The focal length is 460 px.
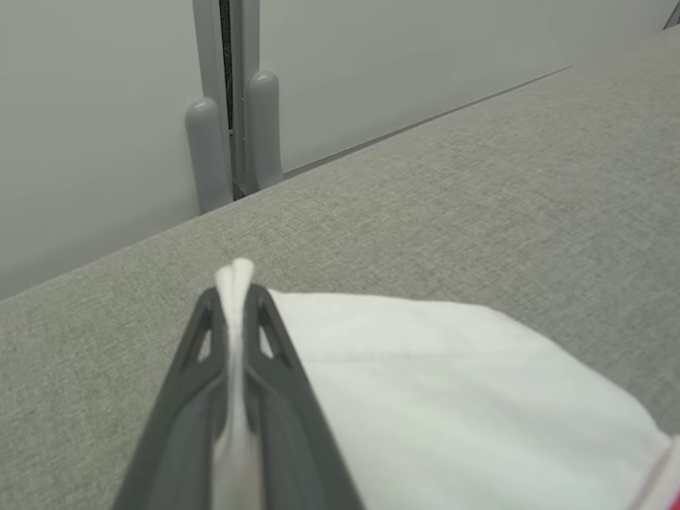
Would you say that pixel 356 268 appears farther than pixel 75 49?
No

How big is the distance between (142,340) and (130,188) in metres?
0.398

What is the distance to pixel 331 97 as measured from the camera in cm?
63.0

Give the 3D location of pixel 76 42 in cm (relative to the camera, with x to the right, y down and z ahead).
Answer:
(-23.2, -19.3, 38.2)

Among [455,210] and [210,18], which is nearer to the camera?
[455,210]

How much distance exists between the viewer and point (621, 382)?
15.9cm

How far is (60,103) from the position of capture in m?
0.402

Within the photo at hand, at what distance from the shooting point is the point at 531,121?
0.283 metres

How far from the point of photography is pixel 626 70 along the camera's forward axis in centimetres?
33.4

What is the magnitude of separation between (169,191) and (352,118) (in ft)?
0.939

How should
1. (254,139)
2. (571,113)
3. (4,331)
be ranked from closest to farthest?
(4,331) < (571,113) < (254,139)

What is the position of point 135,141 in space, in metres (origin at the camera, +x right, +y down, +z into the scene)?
(-0.220, -0.126, 0.473)

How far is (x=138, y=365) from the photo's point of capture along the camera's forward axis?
15.1 centimetres

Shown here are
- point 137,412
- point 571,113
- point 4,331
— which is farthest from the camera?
point 571,113

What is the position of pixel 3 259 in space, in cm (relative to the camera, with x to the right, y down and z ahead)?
(-37.7, 0.1, 44.9)

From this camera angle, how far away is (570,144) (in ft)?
0.867

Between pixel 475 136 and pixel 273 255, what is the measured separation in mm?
140

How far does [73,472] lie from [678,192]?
0.277 metres

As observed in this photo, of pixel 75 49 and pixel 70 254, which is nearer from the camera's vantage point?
pixel 75 49

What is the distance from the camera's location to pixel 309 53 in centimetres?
56.5

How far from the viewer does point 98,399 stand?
0.139m

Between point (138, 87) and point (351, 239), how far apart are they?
0.354 meters

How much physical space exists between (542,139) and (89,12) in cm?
37.1
